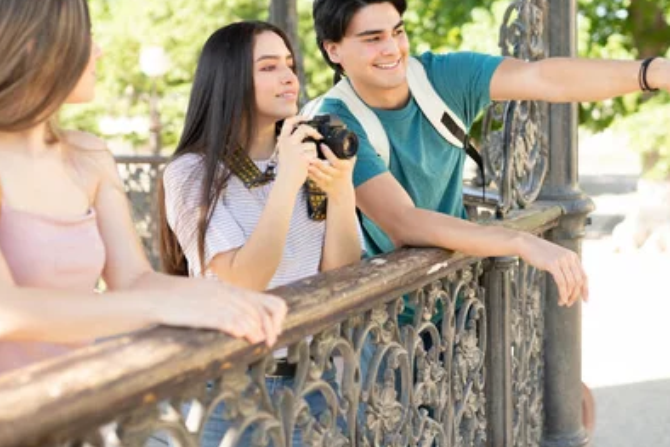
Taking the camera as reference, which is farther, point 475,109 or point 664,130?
point 664,130

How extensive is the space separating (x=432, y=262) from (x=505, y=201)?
75 cm

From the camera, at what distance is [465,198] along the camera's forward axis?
4.36m

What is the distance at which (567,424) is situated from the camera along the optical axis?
4.10 m

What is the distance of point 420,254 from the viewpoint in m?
2.48

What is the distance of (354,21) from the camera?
117 inches

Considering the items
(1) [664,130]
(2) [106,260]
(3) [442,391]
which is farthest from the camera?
(1) [664,130]

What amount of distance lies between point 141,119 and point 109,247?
3050 centimetres

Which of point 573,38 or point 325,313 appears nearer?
point 325,313

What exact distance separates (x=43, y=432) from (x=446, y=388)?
1653 mm

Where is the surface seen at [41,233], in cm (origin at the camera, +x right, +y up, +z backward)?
(-53, -2, -191)

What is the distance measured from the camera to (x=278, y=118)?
118 inches

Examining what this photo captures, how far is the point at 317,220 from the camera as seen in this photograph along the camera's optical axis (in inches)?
116

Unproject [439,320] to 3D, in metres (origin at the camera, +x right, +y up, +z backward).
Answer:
(0.34, -0.31, -3.37)

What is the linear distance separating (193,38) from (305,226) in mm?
28725

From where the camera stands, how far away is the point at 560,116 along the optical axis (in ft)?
13.4

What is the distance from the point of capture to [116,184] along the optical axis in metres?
2.14

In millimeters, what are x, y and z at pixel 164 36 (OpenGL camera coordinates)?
(-5030, 5510, -30845)

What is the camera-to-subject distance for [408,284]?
2386 millimetres

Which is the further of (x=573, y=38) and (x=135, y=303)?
(x=573, y=38)

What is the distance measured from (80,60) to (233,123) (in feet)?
3.39

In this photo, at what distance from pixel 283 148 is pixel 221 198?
42 centimetres

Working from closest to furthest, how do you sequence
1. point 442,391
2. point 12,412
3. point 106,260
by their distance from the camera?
1. point 12,412
2. point 106,260
3. point 442,391
